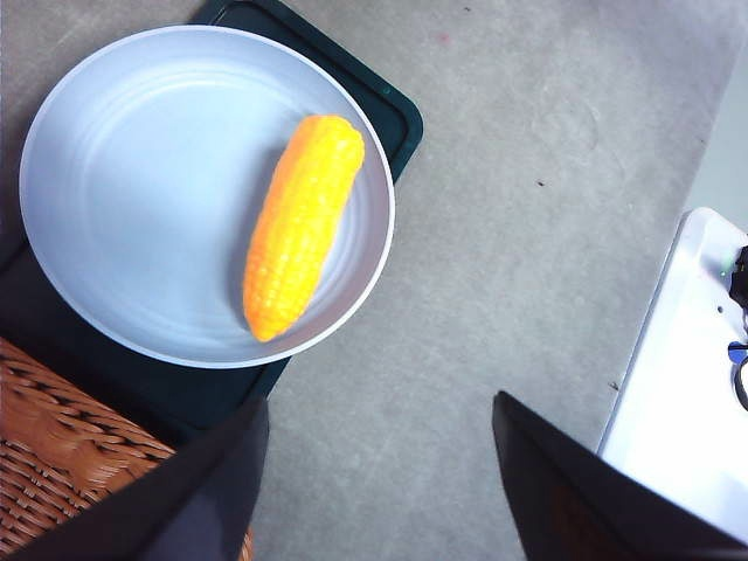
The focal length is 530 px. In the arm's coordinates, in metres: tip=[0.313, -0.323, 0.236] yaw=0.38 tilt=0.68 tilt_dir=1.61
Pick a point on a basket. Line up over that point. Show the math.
Basket: at (57, 456)
Going straight down, the gripper lands at: (291, 423)
Offset right in the picture: about -0.114 m
Offset up in the picture: about -0.016 m
Picture right, in the arm's axes = (cos(yaw), sin(yaw)) = (cos(0.38), sin(0.38)) = (0.929, 0.371)
Picture up, in the arm's axes = (-sin(yaw), cos(yaw)) = (-0.371, 0.929)
Move = offset right * picture right + offset up * picture up = -0.114 * (0.929, 0.371) + (-0.016) * (-0.371, 0.929) = (-0.100, -0.057) m
New position = tip + move = (0.313, -0.323) + (-0.100, -0.057) = (0.213, -0.380) m
Length of the move = sqrt((-0.100)^2 + (-0.057)^2) = 0.115 m
Lined up to begin with (within 0.02 m)? 0.115 >= 0.02, so no
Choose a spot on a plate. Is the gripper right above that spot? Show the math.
Plate: at (142, 175)
Going straight down, the gripper lands at: (291, 423)
Offset right in the picture: about -0.097 m
Offset up in the picture: about 0.143 m
Picture right, in the arm's axes = (cos(yaw), sin(yaw)) = (cos(0.38), sin(0.38)) = (0.929, 0.371)
Picture up, in the arm's axes = (-sin(yaw), cos(yaw)) = (-0.371, 0.929)
Move = offset right * picture right + offset up * picture up = -0.097 * (0.929, 0.371) + 0.143 * (-0.371, 0.929) = (-0.143, 0.097) m
New position = tip + move = (0.313, -0.323) + (-0.143, 0.097) = (0.170, -0.226) m
Length of the move = sqrt((-0.143)^2 + 0.097^2) = 0.173 m
Lined up (within 0.02 m)? 0.173 >= 0.02, so no
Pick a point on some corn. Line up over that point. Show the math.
Corn: at (302, 221)
Going straight down, the gripper lands at: (291, 423)
Offset right in the picture: about -0.005 m (measured parallel to the ground, though from here the point appears right of the landing spot)
Offset up in the picture: about 0.109 m
Picture right, in the arm's axes = (cos(yaw), sin(yaw)) = (cos(0.38), sin(0.38)) = (0.929, 0.371)
Picture up, in the arm's axes = (-sin(yaw), cos(yaw)) = (-0.371, 0.929)
Move = offset right * picture right + offset up * picture up = -0.005 * (0.929, 0.371) + 0.109 * (-0.371, 0.929) = (-0.045, 0.099) m
New position = tip + move = (0.313, -0.323) + (-0.045, 0.099) = (0.268, -0.224) m
Length of the move = sqrt((-0.045)^2 + 0.099^2) = 0.109 m
Lined up to begin with (within 0.02 m)? 0.109 >= 0.02, so no
